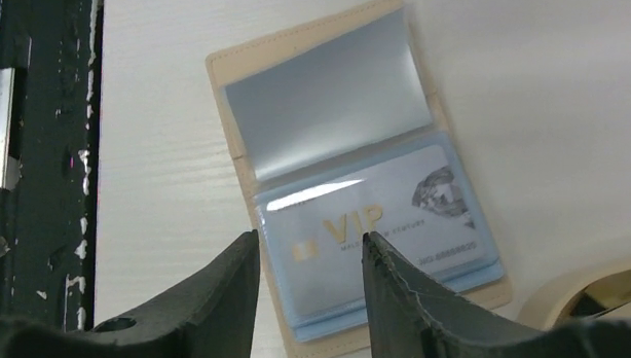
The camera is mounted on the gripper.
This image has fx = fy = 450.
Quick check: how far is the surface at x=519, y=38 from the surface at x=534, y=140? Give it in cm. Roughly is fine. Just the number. 5
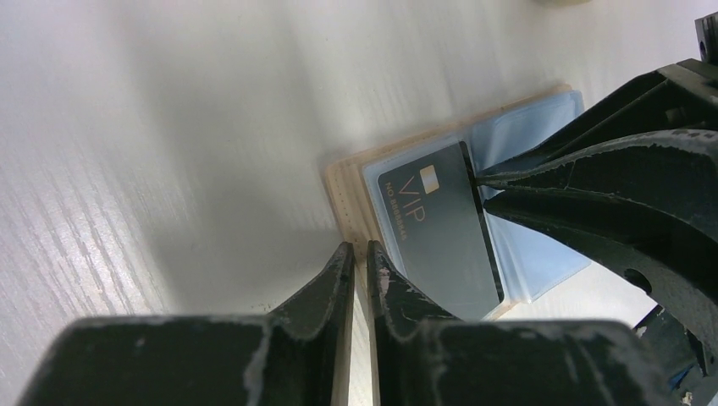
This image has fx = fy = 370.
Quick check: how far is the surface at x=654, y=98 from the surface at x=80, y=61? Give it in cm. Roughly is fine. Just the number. 18
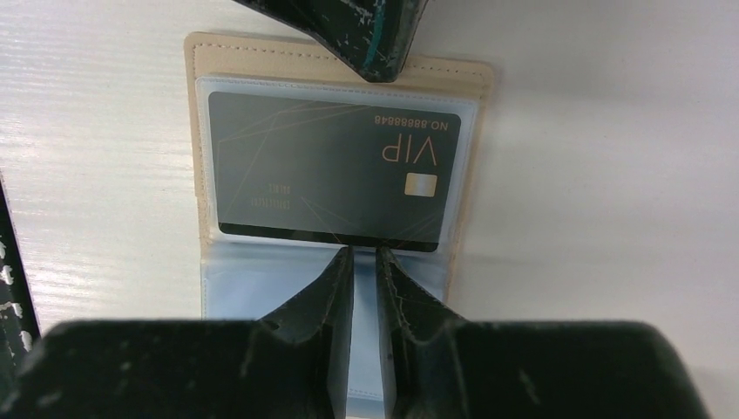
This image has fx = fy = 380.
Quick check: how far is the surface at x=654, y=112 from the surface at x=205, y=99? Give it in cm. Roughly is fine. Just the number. 16
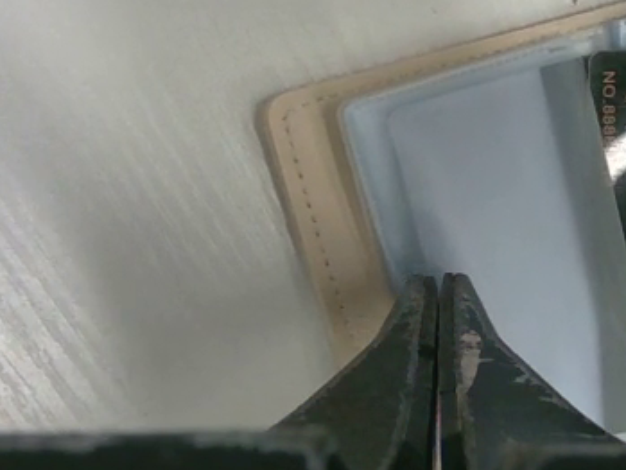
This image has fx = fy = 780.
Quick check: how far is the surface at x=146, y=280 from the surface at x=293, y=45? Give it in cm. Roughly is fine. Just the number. 5
